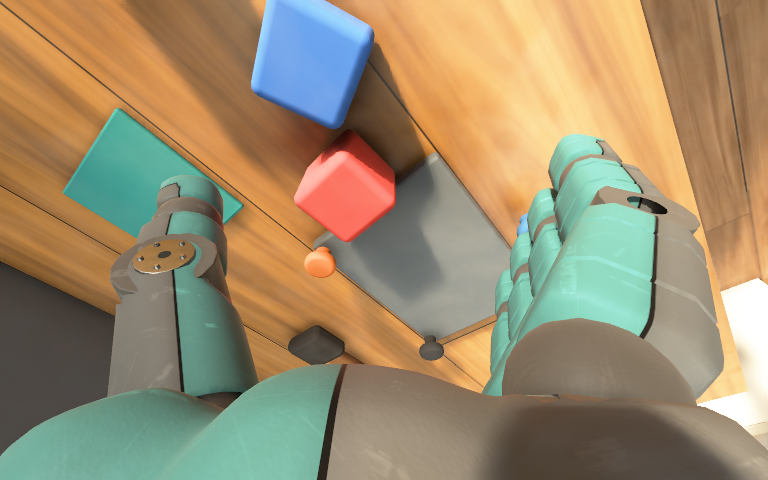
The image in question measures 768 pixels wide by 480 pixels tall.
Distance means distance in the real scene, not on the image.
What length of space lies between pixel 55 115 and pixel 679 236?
33.6 cm

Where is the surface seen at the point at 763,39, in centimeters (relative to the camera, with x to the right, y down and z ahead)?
(99.2, -52.4, 82.5)

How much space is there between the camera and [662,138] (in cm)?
22.2

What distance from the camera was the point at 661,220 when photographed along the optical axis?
7.8 cm

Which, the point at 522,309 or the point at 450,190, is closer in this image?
the point at 522,309

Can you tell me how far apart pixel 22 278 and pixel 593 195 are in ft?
1.515

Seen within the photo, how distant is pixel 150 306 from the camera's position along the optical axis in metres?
0.091

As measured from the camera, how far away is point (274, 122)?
0.217 meters

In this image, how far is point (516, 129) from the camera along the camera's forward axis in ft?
0.718

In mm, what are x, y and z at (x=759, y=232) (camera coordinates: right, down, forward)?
(1430, -29, 1202)

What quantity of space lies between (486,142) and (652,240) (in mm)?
170

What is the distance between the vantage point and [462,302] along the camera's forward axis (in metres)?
0.310

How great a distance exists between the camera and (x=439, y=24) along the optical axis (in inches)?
7.18

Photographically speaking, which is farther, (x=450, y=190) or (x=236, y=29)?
(x=450, y=190)

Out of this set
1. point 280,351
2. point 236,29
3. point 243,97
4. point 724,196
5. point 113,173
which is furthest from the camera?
point 724,196

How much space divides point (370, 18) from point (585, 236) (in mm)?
175

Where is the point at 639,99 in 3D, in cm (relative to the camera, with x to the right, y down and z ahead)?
(16.7, -9.2, 20.6)

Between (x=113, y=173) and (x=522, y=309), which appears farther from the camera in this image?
(x=113, y=173)

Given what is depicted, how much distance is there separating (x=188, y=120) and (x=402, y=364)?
34.1 centimetres

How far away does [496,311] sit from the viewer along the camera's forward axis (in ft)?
0.626

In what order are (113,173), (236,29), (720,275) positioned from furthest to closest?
1. (720,275)
2. (113,173)
3. (236,29)

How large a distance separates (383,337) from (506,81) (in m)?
0.281

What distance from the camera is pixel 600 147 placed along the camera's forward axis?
0.130 m
